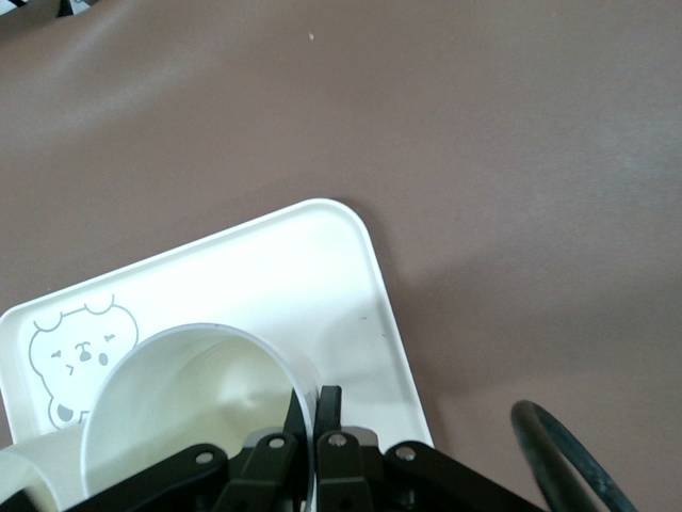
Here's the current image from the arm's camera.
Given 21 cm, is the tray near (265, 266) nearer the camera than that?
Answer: No.
